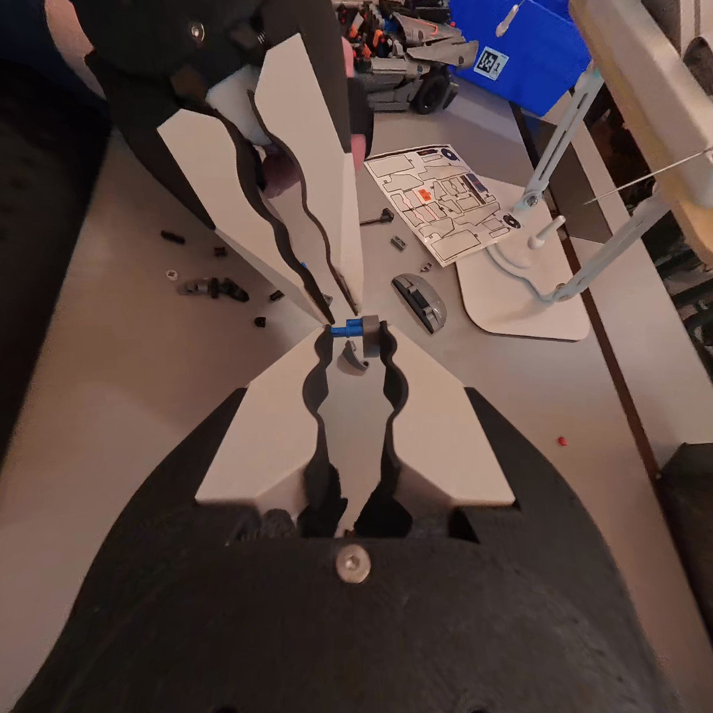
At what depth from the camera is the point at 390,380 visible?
10.7cm

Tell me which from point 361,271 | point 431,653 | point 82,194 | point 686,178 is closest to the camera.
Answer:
point 431,653

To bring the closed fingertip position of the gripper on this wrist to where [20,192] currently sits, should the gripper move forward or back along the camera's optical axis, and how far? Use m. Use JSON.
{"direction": "forward", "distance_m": 0.046}

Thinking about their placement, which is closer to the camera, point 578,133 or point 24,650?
point 24,650

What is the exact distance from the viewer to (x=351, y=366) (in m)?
0.246

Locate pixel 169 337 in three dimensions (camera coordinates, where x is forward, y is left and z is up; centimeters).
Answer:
(21.3, 13.3, 1.4)

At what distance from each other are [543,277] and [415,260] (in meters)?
0.161

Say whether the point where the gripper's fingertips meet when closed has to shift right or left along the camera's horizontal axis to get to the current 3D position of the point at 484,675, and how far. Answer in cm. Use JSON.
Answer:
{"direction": "right", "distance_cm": 1.6}

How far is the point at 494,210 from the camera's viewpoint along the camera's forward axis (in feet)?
1.202

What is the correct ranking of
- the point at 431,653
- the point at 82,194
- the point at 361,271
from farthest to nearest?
the point at 82,194 > the point at 361,271 > the point at 431,653

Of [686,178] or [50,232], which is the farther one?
[50,232]

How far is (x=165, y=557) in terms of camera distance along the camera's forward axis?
0.175 ft

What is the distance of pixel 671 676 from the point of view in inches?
9.12

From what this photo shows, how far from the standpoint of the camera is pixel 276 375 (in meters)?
0.098

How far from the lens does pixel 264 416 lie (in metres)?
0.083

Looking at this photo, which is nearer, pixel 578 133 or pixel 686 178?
pixel 686 178

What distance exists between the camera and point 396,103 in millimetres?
379

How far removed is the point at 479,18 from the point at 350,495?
24.52 inches

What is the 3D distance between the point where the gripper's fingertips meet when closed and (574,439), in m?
0.265

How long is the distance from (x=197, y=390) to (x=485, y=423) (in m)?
0.191

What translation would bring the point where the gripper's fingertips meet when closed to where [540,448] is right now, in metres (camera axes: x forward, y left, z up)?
(0.119, -0.166, -0.099)

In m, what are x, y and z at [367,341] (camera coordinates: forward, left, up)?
(0.142, -0.005, 0.007)

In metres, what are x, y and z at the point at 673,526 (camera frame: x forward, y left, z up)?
(0.283, -0.300, -0.160)

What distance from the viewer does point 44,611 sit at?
0.488 feet

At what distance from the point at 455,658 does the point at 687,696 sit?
1.238 feet

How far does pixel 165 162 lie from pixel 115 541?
0.444 ft
